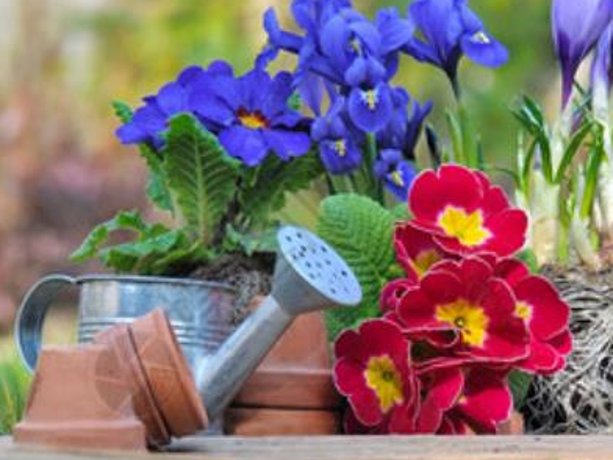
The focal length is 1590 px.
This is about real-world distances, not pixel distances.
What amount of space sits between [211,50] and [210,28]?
34 centimetres

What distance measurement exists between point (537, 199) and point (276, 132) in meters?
0.42

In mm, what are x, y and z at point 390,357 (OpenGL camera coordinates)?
(116, -177, -2212)

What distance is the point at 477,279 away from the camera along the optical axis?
2.21 meters

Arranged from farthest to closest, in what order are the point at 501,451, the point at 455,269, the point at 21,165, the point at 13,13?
the point at 13,13, the point at 21,165, the point at 455,269, the point at 501,451

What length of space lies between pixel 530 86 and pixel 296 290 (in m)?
7.65

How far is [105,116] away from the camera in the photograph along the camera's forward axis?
755cm

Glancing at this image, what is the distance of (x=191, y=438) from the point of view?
210 centimetres

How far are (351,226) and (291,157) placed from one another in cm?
16

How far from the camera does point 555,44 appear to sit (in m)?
2.43

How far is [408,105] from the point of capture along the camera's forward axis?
2.54m

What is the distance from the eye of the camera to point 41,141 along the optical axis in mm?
6535

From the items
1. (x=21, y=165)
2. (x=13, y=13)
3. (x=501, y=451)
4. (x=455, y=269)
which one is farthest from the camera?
(x=13, y=13)

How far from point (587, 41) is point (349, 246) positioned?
488 mm

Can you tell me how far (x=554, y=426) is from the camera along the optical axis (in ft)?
7.75

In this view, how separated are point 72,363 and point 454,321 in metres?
0.59

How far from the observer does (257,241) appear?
2301mm

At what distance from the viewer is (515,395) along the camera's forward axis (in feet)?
7.63

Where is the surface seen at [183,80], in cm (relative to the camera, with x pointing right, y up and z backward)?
(-18, 22, -236)

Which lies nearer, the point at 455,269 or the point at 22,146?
the point at 455,269

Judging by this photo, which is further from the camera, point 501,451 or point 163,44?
point 163,44

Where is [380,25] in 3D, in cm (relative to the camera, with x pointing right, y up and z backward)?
(11, 31, -244)
